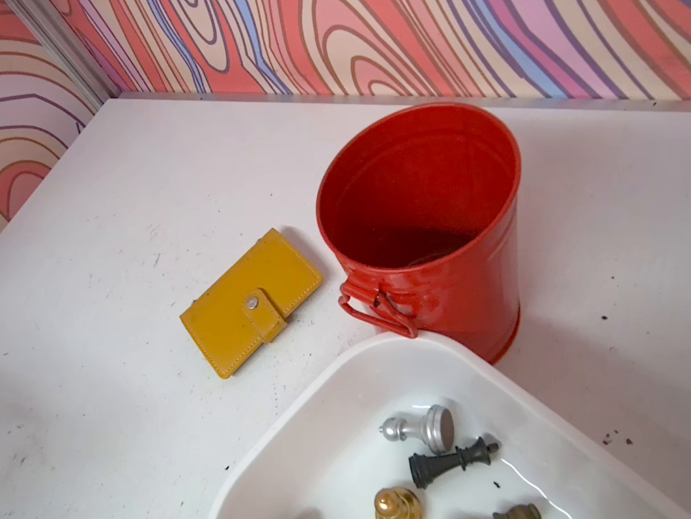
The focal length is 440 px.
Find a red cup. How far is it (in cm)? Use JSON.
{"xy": [419, 187], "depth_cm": 25.4}
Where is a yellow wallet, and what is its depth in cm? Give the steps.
Pixel: (236, 317)
Endpoints: (202, 351), (300, 255)
Apparent size = sqrt((300 - 202)^2 + (351 - 255)^2) = 137 px
Real size ≈ 10.6 cm
Depth = focal length * real size / apparent size = 440 * 10.6 / 137 = 34.0 cm
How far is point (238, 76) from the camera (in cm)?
54.4
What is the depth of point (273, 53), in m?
0.49
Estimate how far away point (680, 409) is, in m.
0.23
